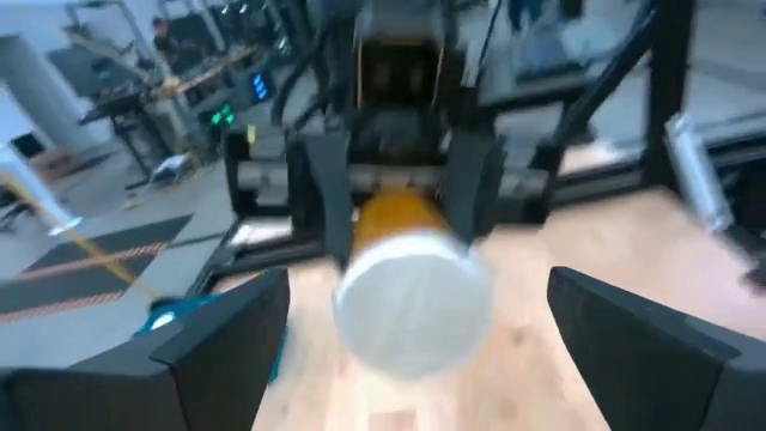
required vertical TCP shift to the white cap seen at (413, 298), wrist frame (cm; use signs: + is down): 0.2
